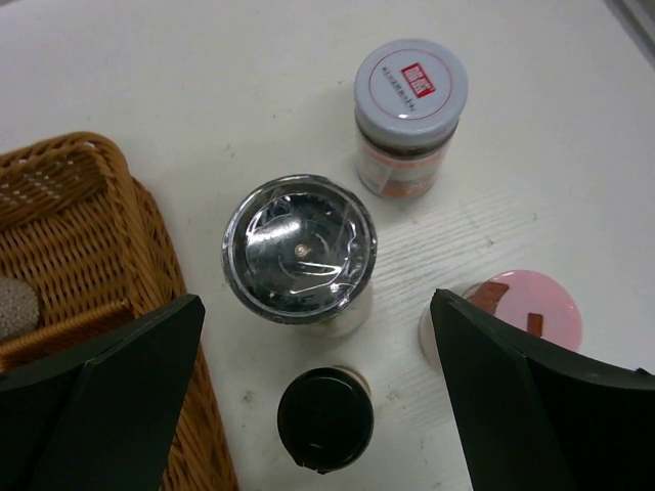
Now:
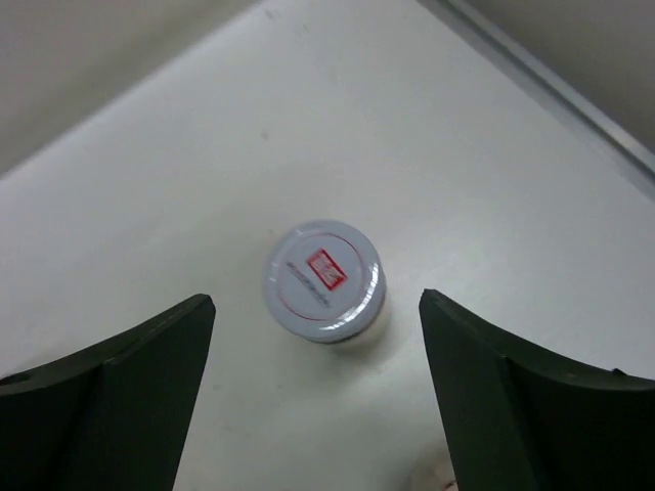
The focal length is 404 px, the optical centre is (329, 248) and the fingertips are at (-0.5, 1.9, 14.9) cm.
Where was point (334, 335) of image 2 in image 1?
[409, 136]
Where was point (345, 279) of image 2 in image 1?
[433, 90]
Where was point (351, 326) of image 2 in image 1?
[427, 132]
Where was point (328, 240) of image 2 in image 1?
[426, 58]
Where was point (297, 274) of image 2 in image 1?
[389, 78]
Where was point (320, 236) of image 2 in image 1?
[418, 52]
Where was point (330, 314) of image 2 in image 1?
[412, 116]
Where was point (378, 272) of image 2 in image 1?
[463, 92]
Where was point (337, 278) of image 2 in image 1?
[425, 88]
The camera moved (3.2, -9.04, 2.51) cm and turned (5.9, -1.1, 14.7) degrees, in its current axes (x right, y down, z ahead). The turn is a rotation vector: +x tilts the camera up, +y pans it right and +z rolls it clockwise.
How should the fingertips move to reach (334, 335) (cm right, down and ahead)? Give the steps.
In image 1: (409, 136)
Lens distortion: small
Corrected for the turn = (409, 136) rotated by (-5.9, 1.1, -14.7) degrees = (390, 162)
Parallax in y = 162 - 335 = -173 px
Pixels from centre = 162 - 248 = -86 px
Depth = (focal length * move down - pixels from centre * move ahead) / parallax = (404 * (-9.04) - (-86) * 2.51) / (-173) = (-3652.16 - (-215.86)) / (-173) = -3436.3 / (-173) = 19.9 cm
Right of the camera = (x - centre x) * depth / focal length = (334 - 329) * 19.9 / 404 = 0.2 cm
Down from the camera = (y - centre y) * depth / focal length = (335 - 248) * 19.9 / 404 = 4.3 cm
Offset = (right, down, depth) - fingertips = (0.2, 4.3, 19.9) - (-0.5, 1.9, 14.9) = (0.7, 2.4, 5.0) cm
Is that point where the fingertips would close? no
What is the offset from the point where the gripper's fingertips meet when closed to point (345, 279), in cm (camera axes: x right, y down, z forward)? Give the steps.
In image 1: (433, 90)
Lens distortion: small
Corrected for the turn = (433, 90) rotated by (-5.9, 1.1, -14.7) degrees = (400, 114)
Parallax in y = 114 - 279 = -165 px
Pixels from centre = 114 - 248 = -134 px
Depth = (focal length * move down - pixels from centre * move ahead) / parallax = (404 * (-9.04) - (-134) * 2.51) / (-165) = (-3652.16 - (-336.34)) / (-165) = -3315.82 / (-165) = 20.1 cm
Right of the camera = (x - centre x) * depth / focal length = (345 - 329) * 20.1 / 404 = 0.8 cm
Down from the camera = (y - centre y) * depth / focal length = (279 - 248) * 20.1 / 404 = 1.5 cm
Offset = (right, down, depth) - fingertips = (0.8, 1.5, 20.1) - (-0.5, 1.9, 14.9) = (1.3, -0.4, 5.2) cm
Is that point where the fingertips would close? no
